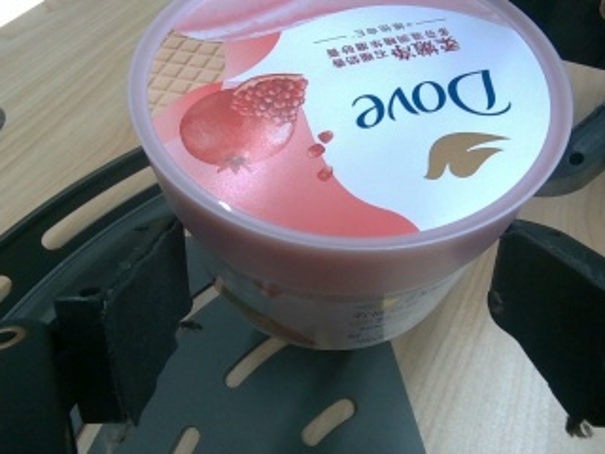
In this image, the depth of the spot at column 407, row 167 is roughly 6.9 centimetres.
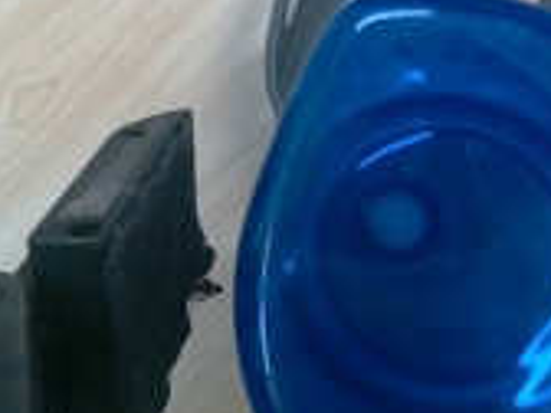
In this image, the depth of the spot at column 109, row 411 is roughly 7.9 centimetres.
